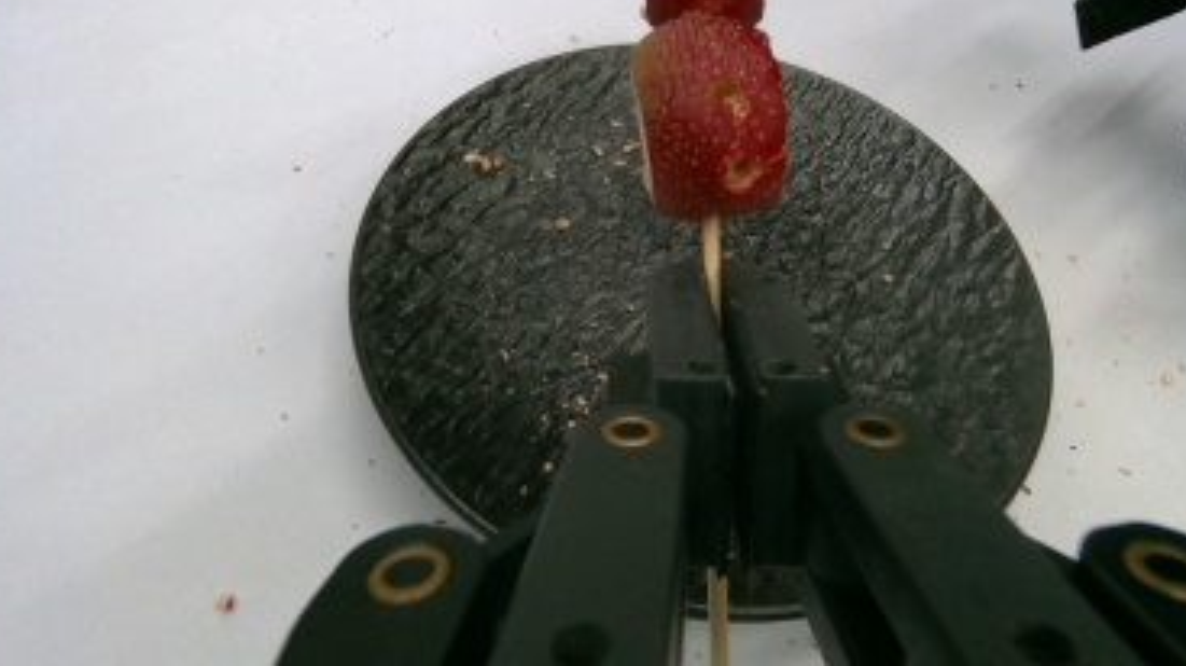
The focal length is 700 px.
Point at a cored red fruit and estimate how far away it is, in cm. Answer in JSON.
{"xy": [702, 66], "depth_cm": 9.1}
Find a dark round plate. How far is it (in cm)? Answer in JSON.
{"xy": [512, 240], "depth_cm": 22.2}
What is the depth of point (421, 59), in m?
0.290
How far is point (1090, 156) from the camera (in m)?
0.301
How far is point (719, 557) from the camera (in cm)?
8.1
